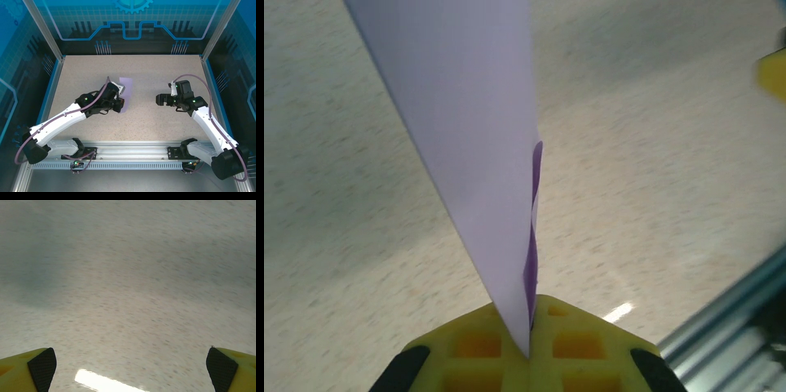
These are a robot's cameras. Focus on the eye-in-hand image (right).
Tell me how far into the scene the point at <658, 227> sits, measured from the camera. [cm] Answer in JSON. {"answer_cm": 35.0}
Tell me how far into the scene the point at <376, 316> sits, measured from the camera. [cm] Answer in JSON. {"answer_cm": 26.4}
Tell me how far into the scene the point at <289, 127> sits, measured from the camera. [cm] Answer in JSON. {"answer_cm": 27.8}
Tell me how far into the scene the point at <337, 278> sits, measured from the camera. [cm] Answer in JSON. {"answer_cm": 26.3}
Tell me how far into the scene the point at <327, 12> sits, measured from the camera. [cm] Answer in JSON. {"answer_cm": 30.7}
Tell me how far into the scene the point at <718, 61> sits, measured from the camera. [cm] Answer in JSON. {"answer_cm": 42.8}
